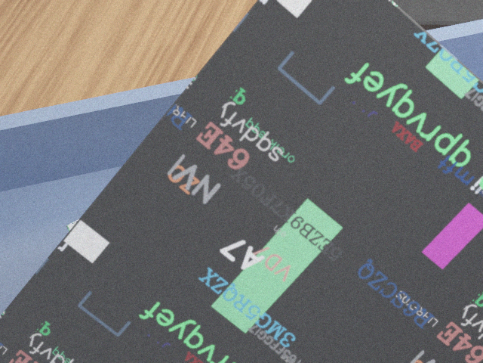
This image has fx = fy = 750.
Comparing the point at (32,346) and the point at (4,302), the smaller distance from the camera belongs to the point at (32,346).
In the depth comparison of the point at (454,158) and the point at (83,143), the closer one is the point at (454,158).
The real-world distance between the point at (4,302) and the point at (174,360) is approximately 22.9 cm.
